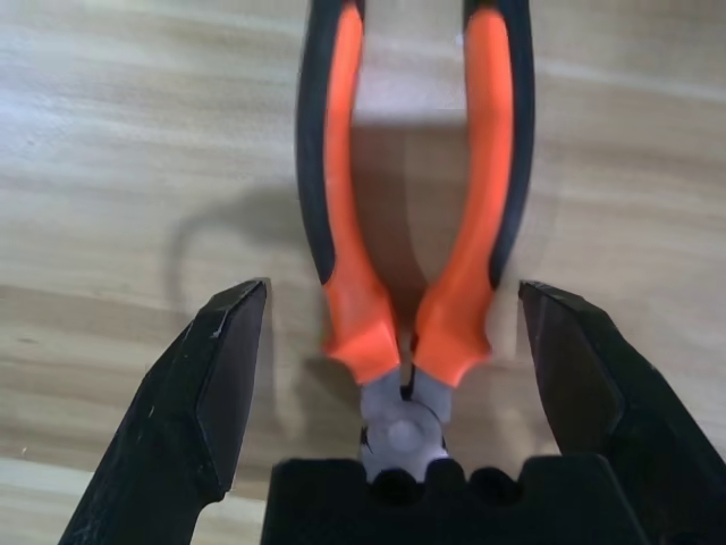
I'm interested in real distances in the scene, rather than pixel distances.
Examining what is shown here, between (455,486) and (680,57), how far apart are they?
0.120 metres

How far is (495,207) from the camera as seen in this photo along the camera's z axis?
111 mm

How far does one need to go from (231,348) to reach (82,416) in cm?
7.8

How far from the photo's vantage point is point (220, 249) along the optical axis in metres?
0.129

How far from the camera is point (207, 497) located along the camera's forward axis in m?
0.087

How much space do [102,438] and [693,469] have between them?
153 millimetres

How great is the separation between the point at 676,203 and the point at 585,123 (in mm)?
33

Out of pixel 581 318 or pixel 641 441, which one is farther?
pixel 581 318

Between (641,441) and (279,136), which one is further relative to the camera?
(279,136)

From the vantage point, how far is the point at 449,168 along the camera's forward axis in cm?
12.4

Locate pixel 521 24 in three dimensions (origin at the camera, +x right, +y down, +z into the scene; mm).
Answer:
(39, -58, 105)

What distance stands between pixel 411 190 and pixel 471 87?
0.099 feet

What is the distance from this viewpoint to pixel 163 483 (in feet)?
0.239

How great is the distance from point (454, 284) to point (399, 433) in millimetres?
41

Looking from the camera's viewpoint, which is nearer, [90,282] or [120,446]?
[120,446]

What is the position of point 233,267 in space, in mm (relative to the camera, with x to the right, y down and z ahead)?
(-36, -1, 130)

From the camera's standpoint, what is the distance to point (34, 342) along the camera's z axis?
0.446ft

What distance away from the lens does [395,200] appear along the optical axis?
12.6 cm

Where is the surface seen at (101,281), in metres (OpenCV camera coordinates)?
(-0.076, 0.003, 0.132)

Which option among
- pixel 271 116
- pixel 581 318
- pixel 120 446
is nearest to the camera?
pixel 120 446

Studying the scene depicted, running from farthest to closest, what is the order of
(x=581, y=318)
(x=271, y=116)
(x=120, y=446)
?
(x=271, y=116) > (x=581, y=318) > (x=120, y=446)

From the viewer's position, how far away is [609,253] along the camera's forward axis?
124mm

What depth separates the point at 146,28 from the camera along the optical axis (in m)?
0.119
